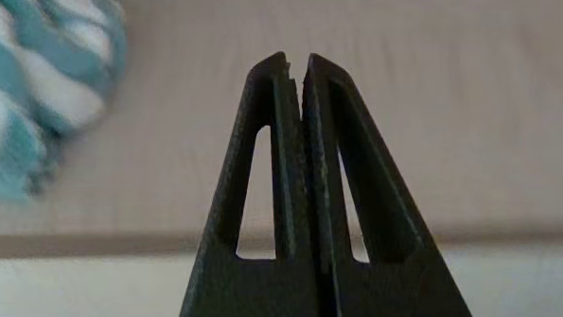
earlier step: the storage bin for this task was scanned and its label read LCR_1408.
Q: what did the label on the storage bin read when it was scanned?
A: the bin's label read LCR_1408.
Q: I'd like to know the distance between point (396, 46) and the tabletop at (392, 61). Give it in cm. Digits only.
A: 2.4
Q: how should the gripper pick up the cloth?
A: pinch a fold and lift gently
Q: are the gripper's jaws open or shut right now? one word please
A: shut
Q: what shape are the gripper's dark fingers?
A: they're long and taper toward rounded tips, with a slot cut through each one.
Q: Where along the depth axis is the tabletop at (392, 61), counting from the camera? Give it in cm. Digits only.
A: 48.6
